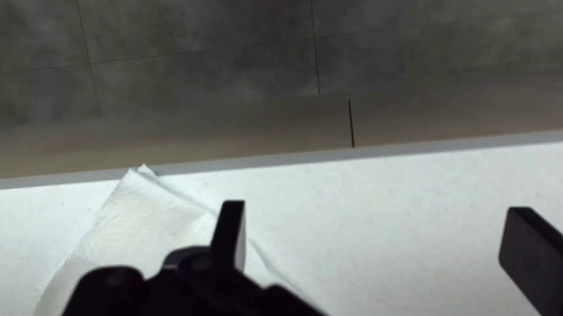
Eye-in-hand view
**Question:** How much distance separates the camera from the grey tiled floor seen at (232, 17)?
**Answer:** 1221 millimetres

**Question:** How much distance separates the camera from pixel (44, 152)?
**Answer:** 642 millimetres

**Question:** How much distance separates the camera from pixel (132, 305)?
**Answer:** 99 millimetres

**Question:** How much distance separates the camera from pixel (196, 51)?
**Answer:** 1252 millimetres

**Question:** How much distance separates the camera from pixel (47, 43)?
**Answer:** 1303 millimetres

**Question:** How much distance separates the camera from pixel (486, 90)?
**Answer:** 775 millimetres

